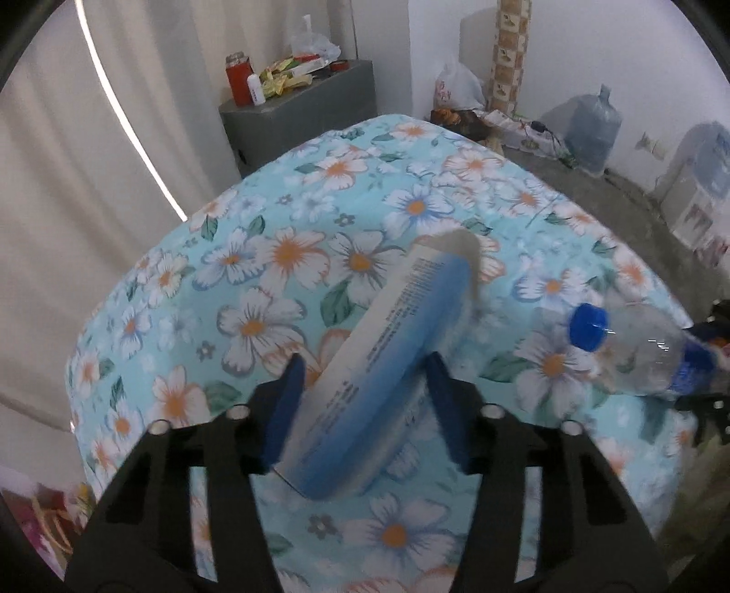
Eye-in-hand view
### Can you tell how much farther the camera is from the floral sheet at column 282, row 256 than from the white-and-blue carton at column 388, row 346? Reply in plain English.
The floral sheet at column 282, row 256 sits 111 mm further back.

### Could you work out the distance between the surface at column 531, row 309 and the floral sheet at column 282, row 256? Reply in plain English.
About 198 mm, straight-line.

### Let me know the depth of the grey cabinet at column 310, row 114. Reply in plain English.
733 mm, roughly.

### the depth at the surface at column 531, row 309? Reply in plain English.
180 mm, roughly.

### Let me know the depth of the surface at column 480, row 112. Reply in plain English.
1064 mm or so.

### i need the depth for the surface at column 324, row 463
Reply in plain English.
I'd estimate 87 mm.

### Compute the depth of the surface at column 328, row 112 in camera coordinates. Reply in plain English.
That's 792 mm.

